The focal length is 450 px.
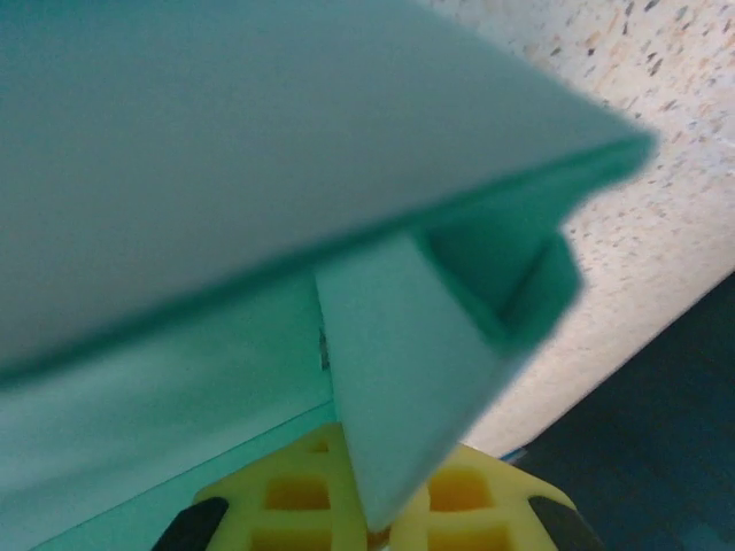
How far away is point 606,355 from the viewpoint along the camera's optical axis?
0.34 m

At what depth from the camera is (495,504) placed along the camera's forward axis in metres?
0.06

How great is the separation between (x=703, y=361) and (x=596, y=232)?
0.39 m

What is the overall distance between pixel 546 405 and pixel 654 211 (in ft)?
0.89

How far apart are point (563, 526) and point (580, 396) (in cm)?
46.8

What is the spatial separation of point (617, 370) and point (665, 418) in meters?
0.06

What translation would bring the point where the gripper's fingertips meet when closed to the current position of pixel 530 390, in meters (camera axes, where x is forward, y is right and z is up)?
(0.200, 0.104, -0.038)

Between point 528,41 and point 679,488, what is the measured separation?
523mm

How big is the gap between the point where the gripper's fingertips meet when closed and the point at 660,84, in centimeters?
9.7

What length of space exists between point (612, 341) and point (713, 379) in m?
0.19

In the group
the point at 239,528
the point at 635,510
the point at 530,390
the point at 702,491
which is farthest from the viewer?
the point at 635,510

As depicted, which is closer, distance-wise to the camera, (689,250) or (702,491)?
(689,250)

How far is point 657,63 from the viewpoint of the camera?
0.09m

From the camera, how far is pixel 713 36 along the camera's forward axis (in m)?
0.09

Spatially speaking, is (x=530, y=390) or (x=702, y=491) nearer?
(x=530, y=390)

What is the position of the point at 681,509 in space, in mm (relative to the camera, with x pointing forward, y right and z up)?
(436, 306, -224)

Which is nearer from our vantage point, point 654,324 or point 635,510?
point 654,324

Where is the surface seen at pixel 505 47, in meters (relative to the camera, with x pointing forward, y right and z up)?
(0.065, 0.020, 0.034)

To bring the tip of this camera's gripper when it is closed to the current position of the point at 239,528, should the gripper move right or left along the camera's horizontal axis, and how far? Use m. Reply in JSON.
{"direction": "left", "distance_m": 0.018}

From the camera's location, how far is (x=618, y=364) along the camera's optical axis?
0.42 meters

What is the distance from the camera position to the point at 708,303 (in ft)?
1.36

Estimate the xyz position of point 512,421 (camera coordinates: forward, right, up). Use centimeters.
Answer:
(35.7, 11.4, -11.3)

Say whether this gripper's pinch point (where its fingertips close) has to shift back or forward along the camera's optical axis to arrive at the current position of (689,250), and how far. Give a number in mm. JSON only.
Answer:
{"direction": "forward", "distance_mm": 134}

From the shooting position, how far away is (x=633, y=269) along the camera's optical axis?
0.634ft

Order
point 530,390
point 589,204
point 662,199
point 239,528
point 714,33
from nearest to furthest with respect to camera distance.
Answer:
point 239,528, point 714,33, point 589,204, point 662,199, point 530,390

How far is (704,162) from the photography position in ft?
0.47

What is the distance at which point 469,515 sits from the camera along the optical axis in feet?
0.19
